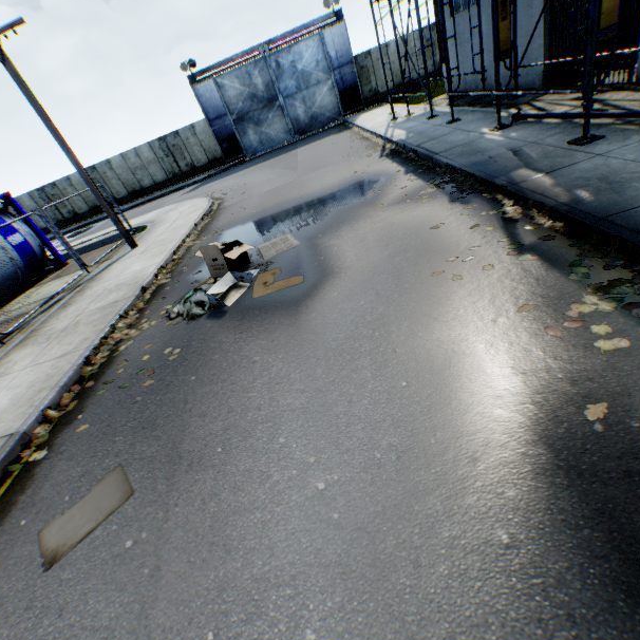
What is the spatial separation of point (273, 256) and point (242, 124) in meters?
23.4

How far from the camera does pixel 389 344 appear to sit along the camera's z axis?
3746 millimetres

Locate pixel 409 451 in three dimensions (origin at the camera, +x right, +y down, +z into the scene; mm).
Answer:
(704, 1034, 2675)

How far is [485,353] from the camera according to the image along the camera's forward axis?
320 centimetres

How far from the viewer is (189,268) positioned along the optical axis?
27.7 ft

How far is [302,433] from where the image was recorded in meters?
3.17

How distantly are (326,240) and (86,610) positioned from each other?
608 centimetres

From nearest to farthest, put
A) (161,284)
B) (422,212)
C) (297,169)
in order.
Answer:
(422,212) → (161,284) → (297,169)

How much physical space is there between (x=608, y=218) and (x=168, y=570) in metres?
5.62

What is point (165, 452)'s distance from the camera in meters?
3.59

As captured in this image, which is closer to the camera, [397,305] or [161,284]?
[397,305]

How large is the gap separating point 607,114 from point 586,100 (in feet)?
3.45

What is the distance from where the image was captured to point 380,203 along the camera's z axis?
7.64 m

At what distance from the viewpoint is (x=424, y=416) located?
2.88 meters

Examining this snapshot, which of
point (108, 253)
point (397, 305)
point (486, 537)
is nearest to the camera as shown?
point (486, 537)

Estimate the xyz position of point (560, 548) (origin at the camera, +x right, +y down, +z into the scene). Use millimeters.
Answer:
(1354, 1286, 1912)

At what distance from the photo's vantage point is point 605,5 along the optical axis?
4971mm

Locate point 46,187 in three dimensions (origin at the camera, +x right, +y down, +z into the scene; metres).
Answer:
(-22.05, -10.73, 27.34)

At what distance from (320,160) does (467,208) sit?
10952 mm

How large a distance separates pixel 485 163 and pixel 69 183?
32161mm

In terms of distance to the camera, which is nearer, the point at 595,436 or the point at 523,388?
the point at 595,436

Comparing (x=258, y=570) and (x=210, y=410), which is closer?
(x=258, y=570)

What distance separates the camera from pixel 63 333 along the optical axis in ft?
23.4
